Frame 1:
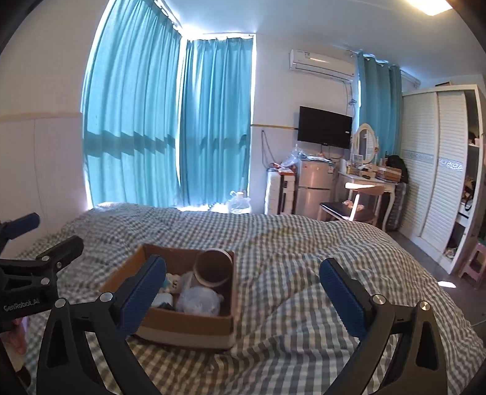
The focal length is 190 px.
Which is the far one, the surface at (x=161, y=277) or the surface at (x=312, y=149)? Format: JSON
{"estimate": "surface at (x=312, y=149)"}

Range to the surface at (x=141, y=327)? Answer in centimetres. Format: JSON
{"estimate_cm": 21.9}

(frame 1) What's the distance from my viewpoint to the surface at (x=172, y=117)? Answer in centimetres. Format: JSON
{"estimate_cm": 205.8}

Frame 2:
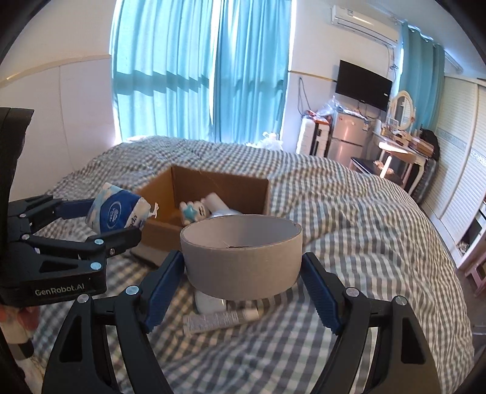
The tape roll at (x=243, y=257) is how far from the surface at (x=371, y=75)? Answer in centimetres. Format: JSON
{"estimate_cm": 255.4}

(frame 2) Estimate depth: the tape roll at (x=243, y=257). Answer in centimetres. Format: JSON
{"estimate_cm": 8.0}

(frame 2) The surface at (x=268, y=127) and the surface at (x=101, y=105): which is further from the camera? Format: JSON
{"estimate": "surface at (x=268, y=127)"}

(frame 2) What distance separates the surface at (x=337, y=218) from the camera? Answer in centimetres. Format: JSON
{"estimate_cm": 38.7}

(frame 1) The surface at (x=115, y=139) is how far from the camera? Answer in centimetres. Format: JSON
{"estimate_cm": 112.7}

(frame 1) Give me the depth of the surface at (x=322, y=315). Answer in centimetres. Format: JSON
{"estimate_cm": 27.6}

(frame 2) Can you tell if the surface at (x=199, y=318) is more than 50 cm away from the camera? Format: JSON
{"estimate": false}

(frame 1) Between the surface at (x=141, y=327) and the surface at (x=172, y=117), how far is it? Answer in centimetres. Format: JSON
{"estimate_cm": 229.3}

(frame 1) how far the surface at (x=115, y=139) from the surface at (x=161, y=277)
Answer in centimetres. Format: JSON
{"estimate_cm": 144.1}

